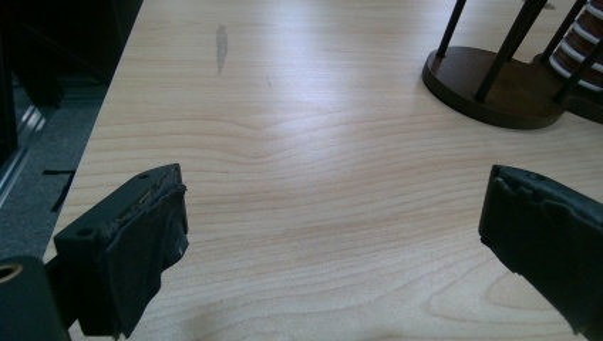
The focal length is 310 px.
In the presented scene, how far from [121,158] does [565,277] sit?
0.180m

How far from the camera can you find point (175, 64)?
0.232m

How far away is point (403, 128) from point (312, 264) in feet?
0.390

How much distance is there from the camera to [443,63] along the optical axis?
25.4 centimetres

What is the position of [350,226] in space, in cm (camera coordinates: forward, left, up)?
(14.5, -2.3, -2.6)

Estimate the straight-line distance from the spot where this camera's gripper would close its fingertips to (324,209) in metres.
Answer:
0.038

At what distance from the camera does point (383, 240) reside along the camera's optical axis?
0.141 m

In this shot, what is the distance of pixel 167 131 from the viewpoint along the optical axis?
17.8cm

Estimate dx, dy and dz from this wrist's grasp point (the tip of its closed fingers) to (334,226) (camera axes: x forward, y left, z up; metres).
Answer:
(0.030, -0.006, -0.019)

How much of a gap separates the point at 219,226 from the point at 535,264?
0.369 ft

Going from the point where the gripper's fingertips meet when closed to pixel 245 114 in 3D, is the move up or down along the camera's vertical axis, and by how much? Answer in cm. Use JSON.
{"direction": "up", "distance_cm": 4.3}

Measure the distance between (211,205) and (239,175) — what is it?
0.023 metres

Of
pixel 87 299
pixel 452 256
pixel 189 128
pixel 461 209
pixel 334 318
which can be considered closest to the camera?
pixel 87 299

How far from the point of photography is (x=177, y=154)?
16.6cm

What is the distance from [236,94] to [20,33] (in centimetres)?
132.0

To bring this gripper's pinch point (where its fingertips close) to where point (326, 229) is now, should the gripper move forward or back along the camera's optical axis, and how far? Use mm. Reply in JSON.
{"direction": "forward", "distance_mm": 28}

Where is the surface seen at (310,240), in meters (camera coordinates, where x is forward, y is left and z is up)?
(0.137, -0.004, -0.031)

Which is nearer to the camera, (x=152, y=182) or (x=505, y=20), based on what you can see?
(x=152, y=182)

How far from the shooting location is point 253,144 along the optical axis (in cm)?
17.8

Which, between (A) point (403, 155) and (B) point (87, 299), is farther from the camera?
(A) point (403, 155)

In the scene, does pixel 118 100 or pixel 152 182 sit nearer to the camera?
pixel 152 182

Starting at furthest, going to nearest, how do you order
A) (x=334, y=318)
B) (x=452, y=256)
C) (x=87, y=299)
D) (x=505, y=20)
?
(x=505, y=20)
(x=452, y=256)
(x=334, y=318)
(x=87, y=299)

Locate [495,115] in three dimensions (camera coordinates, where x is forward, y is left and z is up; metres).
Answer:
(0.214, -0.135, 0.038)

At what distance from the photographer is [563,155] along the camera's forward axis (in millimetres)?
202

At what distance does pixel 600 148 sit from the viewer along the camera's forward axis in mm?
212

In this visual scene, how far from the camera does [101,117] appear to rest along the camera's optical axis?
0.181 m

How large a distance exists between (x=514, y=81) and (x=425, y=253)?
0.188 m
